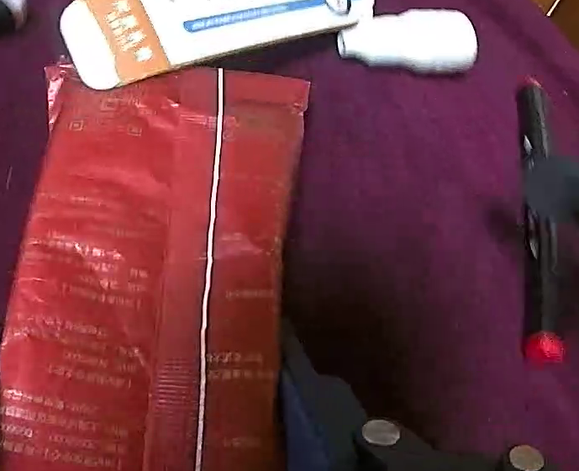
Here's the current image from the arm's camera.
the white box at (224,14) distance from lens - 159 millimeters.
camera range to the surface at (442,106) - 217 millimeters.
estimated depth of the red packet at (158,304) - 109 millimeters.
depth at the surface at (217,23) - 156 millimeters.
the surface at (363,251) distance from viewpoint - 167 millimeters.
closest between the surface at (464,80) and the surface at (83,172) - The surface at (83,172).
